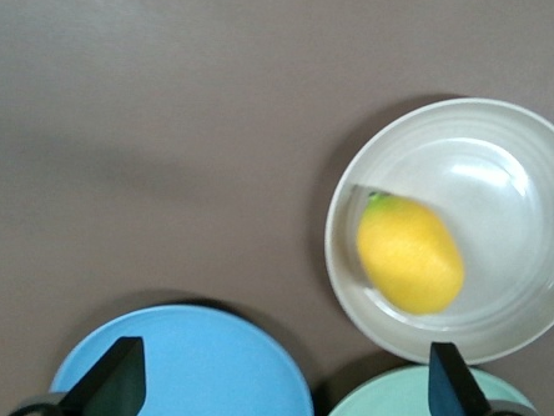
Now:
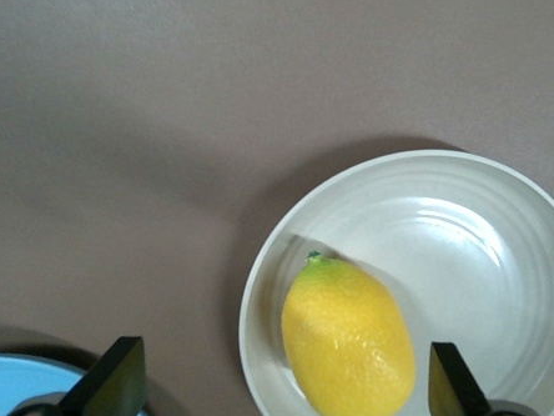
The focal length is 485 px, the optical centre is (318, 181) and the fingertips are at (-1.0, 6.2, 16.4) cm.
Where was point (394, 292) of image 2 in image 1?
[439, 216]
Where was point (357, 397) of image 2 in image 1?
[423, 288]
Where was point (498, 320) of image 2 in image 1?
[524, 227]
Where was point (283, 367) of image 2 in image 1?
[366, 287]
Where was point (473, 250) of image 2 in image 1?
[495, 174]
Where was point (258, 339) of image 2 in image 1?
[342, 267]
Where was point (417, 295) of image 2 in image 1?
[457, 216]
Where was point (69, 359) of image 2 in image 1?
[207, 304]
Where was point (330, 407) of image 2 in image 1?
[405, 300]
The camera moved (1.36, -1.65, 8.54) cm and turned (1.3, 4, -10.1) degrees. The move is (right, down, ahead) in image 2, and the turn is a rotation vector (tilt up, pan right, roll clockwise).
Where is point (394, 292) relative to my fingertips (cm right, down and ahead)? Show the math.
Match in image 1: (439, 216)
Lens distortion: small
Without the rotation = (439, 216) rotated by (-1.3, -4, 10.1) degrees = (395, 244)
Disparity in y = 244 - 292 = -48 px
Pixels from centre = 244 - 181 = 63 px
Depth = (focal length * move down - pixels from centre * move ahead) / disparity = (485 * (-1.65) - 63 * 8.54) / (-48) = (-800.25 - 538.02) / (-48) = -1338.27 / (-48) = 27.9 cm
Right of the camera = (x - centre x) * depth / focal length = (394 - 318) * 27.9 / 485 = 4.4 cm
Down from the camera = (y - centre y) * depth / focal length = (292 - 181) * 27.9 / 485 = 6.4 cm
From the fingertips = (right, down, depth) - fingertips = (4.4, 6.4, 27.9) - (-1.0, 6.2, 16.4) = (5.4, 0.2, 11.5) cm
Would the fingertips close on that exact spot? no
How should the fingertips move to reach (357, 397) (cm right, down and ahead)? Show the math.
Match in image 1: (423, 288)
Lens distortion: small
Without the rotation = (423, 288) rotated by (-1.3, -4, 10.1) degrees = (368, 312)
Disparity in y = 312 - 397 = -85 px
Pixels from centre = 312 - 181 = 131 px
Depth = (focal length * move down - pixels from centre * move ahead) / disparity = (485 * (-1.65) - 131 * 8.54) / (-85) = (-800.25 - 1118.74) / (-85) = -1918.99 / (-85) = 22.6 cm
Right of the camera = (x - centre x) * depth / focal length = (357 - 318) * 22.6 / 485 = 1.8 cm
Down from the camera = (y - centre y) * depth / focal length = (397 - 181) * 22.6 / 485 = 10.1 cm
From the fingertips = (right, down, depth) - fingertips = (1.8, 10.1, 22.6) - (-1.0, 6.2, 16.4) = (2.8, 3.9, 6.2) cm
Would the fingertips close on that exact spot? no
